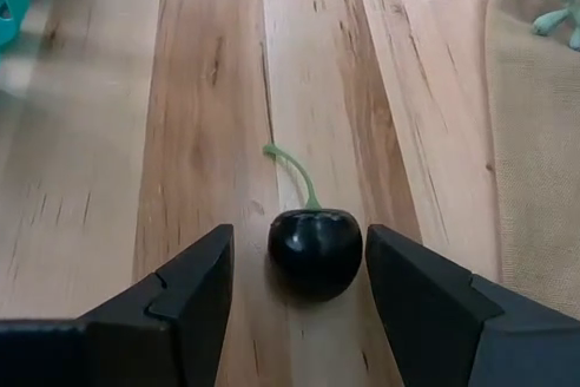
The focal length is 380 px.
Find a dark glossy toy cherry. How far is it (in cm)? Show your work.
Position in the image: (314, 251)
Edge pixels: (271, 224), (356, 220)
Size in the image = √((356 − 271)² + (224 − 220)²) = 85 px
True size ≈ 2.3 cm
Depth = focal length × true size ÷ size in the image = 380 × 2.3 ÷ 85 = 10.3 cm
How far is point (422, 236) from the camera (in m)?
0.119
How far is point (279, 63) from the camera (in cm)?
14.9
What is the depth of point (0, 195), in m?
0.118
